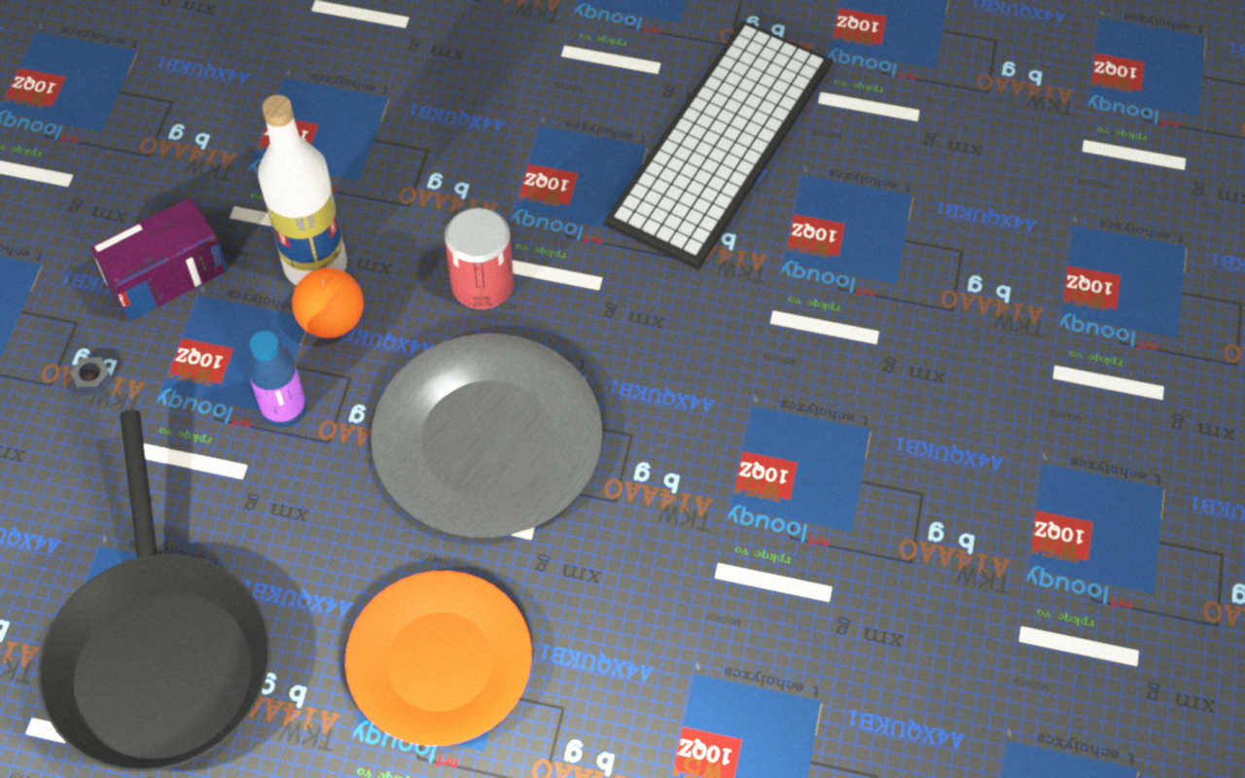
Straight-line distance, the keyboard @ <718, 144> to the nut @ <88, 368>: 0.80 m.
The estimated distance from the pan @ <153, 650> to point <1116, 315> is 1.16 m.
The camera depth at the keyboard @ <718, 144> is 2.31 m.
The pan @ <153, 650> sits 2.00 m from the camera.
The distance from the camera to the nut @ <88, 368> comes out to 2.16 m.
In this image, the depth of the plate @ <438, 657> is roughly 2.00 m.
In this image, the depth of point <773, 420> is roughly 2.15 m.
The distance from the camera to point <1116, 315> is 2.22 m.
